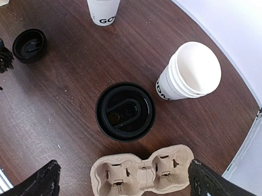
what sideways move puts the gripper in line with the loose lid seen at x=29, y=45?
A. right: 23.3 cm
B. left: 23.3 cm

B

Hey, is the takeout coffee seen at x=125, y=111 within 17 cm of your fingertips right now?
A. Yes
B. No

A

How far must the arm move sideways so the gripper is aligned with the pulp cup carrier seen at x=142, y=171?
A. left: 3.7 cm
B. right: 3.7 cm

B

What forward distance along the approach axis separates the fingertips from the pulp cup carrier seen at x=142, y=171?
A. 17.5 cm
B. 26.7 cm
C. 11.4 cm
D. 7.5 cm

C

What is the up/down distance the TCP must travel in the tool frame to align with the loose lid seen at x=29, y=45?
A. down: 6.4 cm
B. up: 6.4 cm

B

